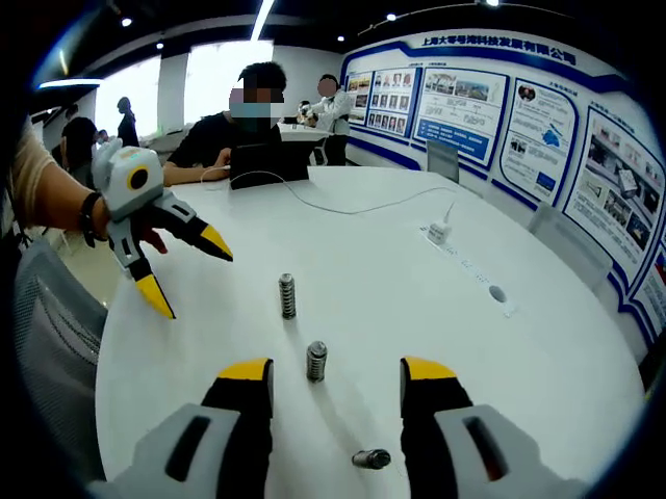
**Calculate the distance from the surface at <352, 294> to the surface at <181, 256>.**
27.1 cm

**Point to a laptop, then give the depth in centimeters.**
<269, 160>, 52.7 cm

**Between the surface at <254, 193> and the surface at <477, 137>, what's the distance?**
220.7 cm

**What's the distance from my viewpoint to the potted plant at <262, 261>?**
potted plant not visible

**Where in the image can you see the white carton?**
white carton not found

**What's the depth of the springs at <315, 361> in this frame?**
15.3 cm

